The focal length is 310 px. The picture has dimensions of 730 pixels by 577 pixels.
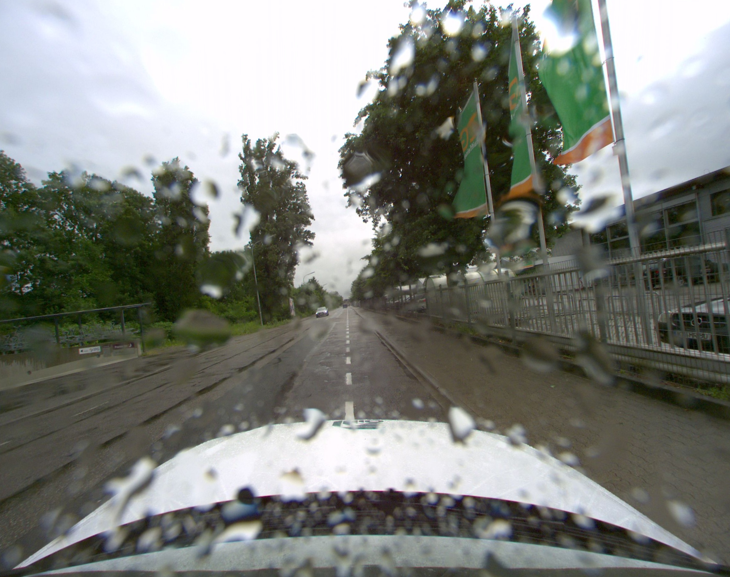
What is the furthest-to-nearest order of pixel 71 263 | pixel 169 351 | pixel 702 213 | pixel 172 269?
pixel 172 269 > pixel 71 263 > pixel 702 213 > pixel 169 351

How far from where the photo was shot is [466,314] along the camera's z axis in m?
10.5

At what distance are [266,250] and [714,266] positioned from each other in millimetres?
45579

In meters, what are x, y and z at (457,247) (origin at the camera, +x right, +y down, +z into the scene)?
(3.30, -1.44, 11.37)

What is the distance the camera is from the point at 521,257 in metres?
11.8

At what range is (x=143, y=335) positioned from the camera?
37.7 m

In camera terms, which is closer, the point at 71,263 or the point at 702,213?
the point at 702,213

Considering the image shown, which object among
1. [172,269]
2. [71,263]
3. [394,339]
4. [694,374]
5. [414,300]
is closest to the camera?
[694,374]

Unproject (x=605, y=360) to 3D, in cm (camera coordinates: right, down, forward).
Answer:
(370, 111, 490)

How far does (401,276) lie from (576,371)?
60.3ft

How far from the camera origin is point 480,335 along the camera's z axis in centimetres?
897

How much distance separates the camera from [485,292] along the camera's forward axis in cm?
880

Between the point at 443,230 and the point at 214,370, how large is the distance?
956 cm

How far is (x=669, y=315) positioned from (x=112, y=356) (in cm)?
2194

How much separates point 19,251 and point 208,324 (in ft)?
93.1

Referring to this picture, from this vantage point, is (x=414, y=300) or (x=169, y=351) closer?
(x=414, y=300)

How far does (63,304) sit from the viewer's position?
3228 cm

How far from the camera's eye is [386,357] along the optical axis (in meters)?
8.55

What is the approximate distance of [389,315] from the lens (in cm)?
2641

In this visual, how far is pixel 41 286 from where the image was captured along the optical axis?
3313cm

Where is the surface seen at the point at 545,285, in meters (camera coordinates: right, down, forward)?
(3.47, -0.04, 6.15)

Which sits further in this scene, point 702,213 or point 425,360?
point 702,213

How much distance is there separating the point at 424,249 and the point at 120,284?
40.2 meters
